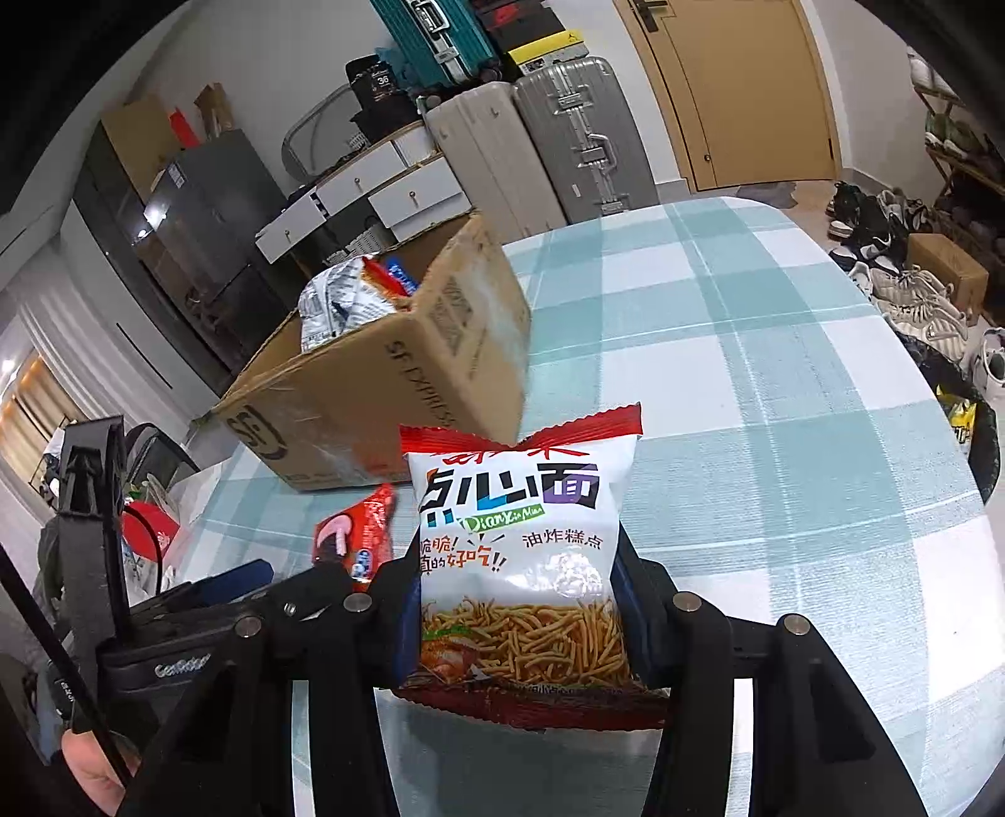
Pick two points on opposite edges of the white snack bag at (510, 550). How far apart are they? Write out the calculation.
Real size ≈ 5.0 cm
Edges: (420, 555), (616, 546)
Size in the image = sqrt((616 - 420)^2 + (555 - 546)^2) = 196 px
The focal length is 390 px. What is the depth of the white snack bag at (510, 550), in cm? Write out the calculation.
Depth = focal length * real size / size in the image = 390 * 5.0 / 196 = 9.9 cm
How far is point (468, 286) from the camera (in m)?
0.21
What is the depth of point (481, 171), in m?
1.24
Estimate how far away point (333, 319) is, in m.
0.28
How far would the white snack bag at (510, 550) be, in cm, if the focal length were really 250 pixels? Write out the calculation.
Depth = focal length * real size / size in the image = 250 * 5.0 / 196 = 6.4 cm
